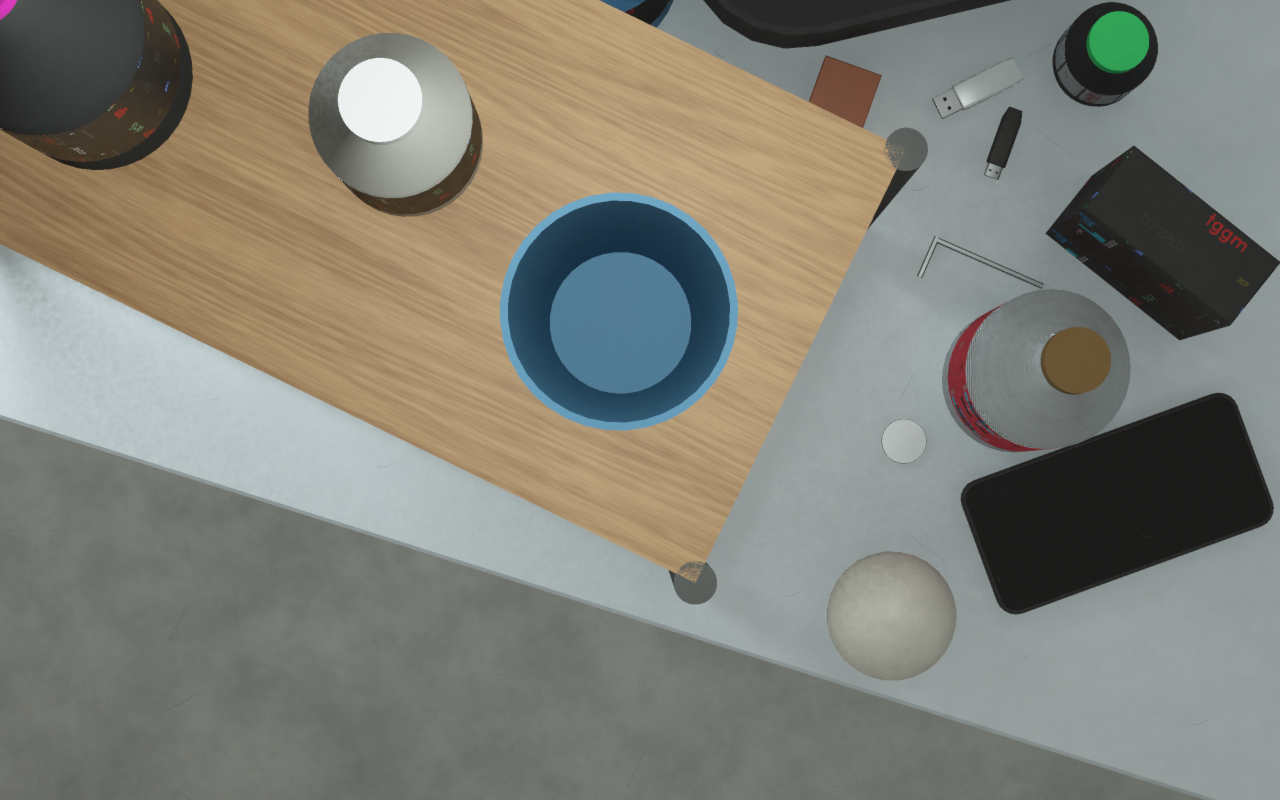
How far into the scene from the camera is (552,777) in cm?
277.2

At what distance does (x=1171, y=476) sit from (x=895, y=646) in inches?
7.09

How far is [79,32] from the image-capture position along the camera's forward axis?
1.34 meters

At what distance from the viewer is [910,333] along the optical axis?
2.05 meters

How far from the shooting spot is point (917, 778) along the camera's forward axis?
2.77 m

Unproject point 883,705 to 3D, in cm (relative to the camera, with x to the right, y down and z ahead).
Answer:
(17.3, 21.7, 277.3)

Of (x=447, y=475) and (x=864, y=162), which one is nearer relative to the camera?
(x=864, y=162)

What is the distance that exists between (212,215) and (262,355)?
59 mm

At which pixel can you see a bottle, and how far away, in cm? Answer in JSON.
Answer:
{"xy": [1105, 54], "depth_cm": 195.6}

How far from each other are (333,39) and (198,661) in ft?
4.19

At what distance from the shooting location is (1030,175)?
6.731 ft

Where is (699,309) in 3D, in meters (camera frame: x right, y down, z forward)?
(0.023, -0.035, 1.526)

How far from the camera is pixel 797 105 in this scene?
5.104 ft

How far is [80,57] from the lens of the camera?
53.07 inches

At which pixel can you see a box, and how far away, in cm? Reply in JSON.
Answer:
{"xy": [1162, 246], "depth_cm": 187.0}

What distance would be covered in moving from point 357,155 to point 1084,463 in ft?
2.34

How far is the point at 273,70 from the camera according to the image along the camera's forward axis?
1556 mm

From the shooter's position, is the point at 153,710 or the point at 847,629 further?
the point at 153,710
